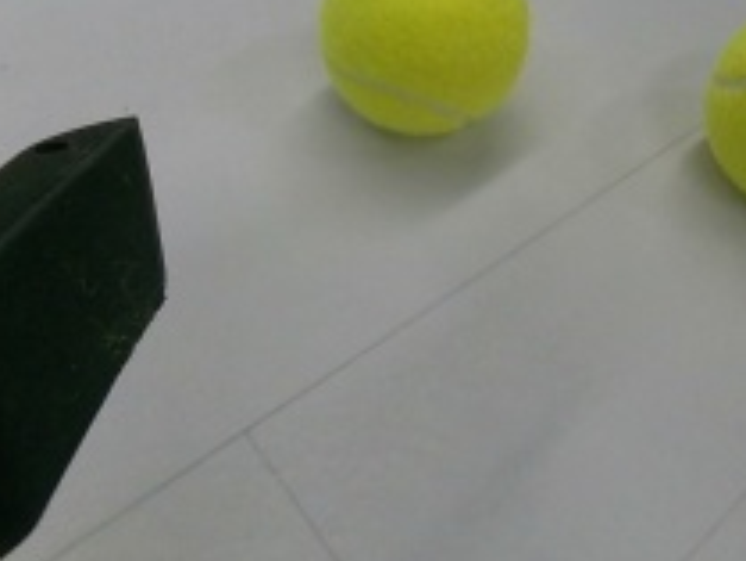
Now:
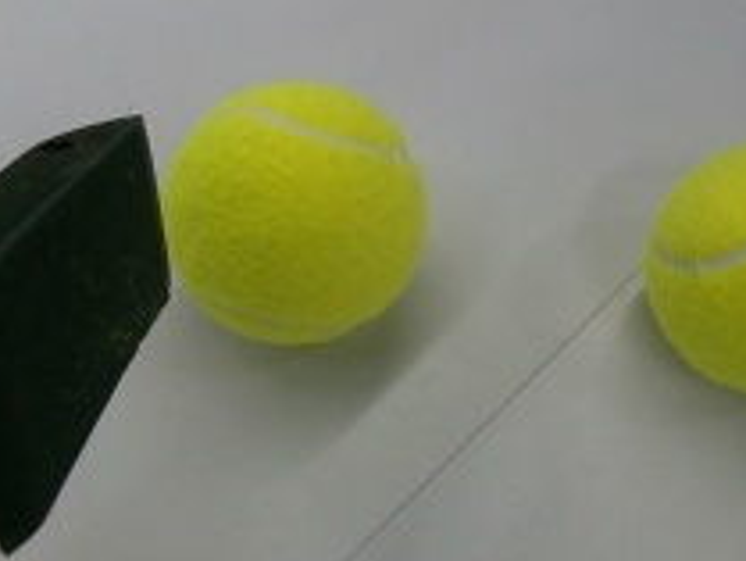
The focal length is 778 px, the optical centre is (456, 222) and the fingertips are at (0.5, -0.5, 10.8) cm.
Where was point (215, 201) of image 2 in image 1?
out of view
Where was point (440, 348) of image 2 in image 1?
[527, 164]
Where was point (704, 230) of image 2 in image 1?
out of view
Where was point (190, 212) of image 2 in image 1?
out of view
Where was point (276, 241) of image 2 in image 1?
[419, 19]
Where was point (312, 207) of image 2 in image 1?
out of view
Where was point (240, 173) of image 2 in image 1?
out of view
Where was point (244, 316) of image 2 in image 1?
[380, 88]
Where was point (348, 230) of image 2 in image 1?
[474, 20]
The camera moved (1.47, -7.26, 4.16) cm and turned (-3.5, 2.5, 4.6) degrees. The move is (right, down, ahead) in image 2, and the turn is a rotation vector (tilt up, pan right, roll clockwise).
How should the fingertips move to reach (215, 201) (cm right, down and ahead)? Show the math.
In image 1: out of view, so can't triangulate
Estimated depth ≈ 17.2 cm
Right of the camera = (x − centre x) × depth / focal length = (215 − 456) × 17.2 / 778 = -5.3 cm
Down from the camera = (y − centre y) × depth / focal length = (201 − 222) × 17.2 / 778 = -0.5 cm
From the fingertips = (right, down, depth) − fingertips = (-5.3, -0.5, 17.2) − (0.5, -0.5, 10.8) = (-5.8, 0.0, 6.4) cm
Between the fingers? no
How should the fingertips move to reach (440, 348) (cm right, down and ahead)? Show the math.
In image 1: (527, 164)
Lens distortion: small
With the camera's turn undone = (527, 164) rotated by (3.5, -2.5, -4.6) degrees = (486, 112)
Parallax in y = 112 − 348 = -236 px
Pixels from centre = 112 − 222 = -110 px
Depth = (focal length × move down − pixels from centre × move ahead) / parallax = (778 × (-7.26) − (-110) × 4.16) / (-236) = (-5648.28 − (-457.6)) / (-236) = -5190.68 / (-236) = 22.0 cm
Right of the camera = (x − centre x) × depth / focal length = (440 − 456) × 22.0 / 778 = -0.5 cm
Down from the camera = (y − centre y) × depth / focal length = (348 − 222) × 22.0 / 778 = 3.6 cm
From the fingertips = (right, down, depth) − fingertips = (-0.5, 3.6, 22.0) − (0.5, -0.5, 10.8) = (-1.0, 4.1, 11.2) cm
Between the fingers? no
